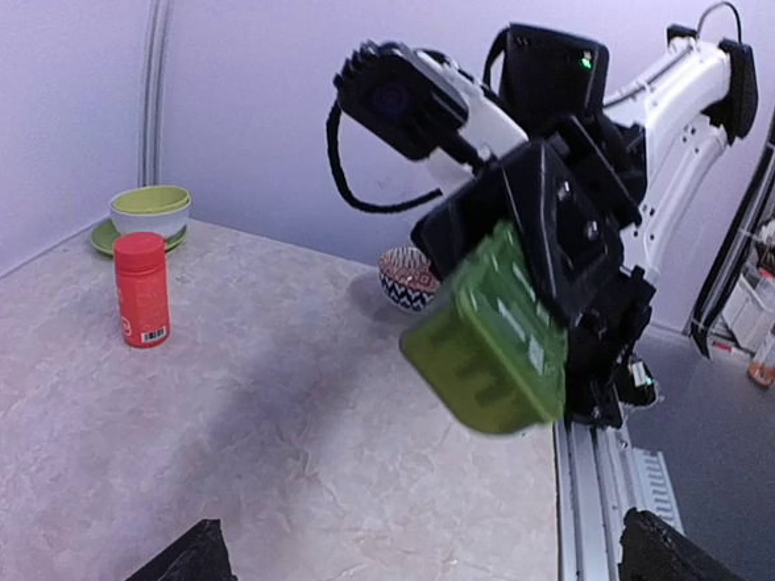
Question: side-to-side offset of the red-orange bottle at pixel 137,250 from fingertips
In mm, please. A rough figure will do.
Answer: 257 millimeters to the left, approximately.

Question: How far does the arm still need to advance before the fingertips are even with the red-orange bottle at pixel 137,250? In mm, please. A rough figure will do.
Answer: The red-orange bottle at pixel 137,250 is 297 millimeters ahead.

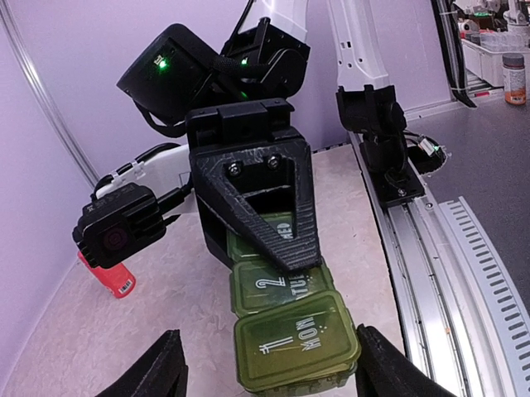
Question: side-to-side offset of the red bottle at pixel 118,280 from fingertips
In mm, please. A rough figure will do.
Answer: 249 millimeters to the left, approximately.

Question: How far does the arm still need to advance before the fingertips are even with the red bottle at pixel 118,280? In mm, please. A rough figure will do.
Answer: The red bottle at pixel 118,280 is 273 millimeters ahead.

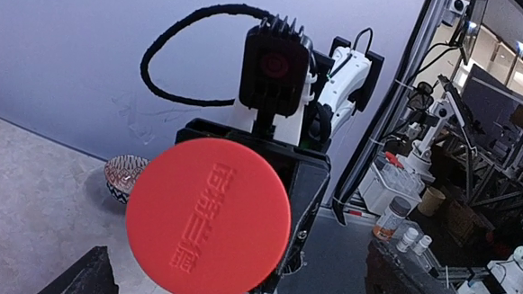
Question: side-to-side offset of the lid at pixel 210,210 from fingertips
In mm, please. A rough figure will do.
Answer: 9 millimeters to the left, approximately.

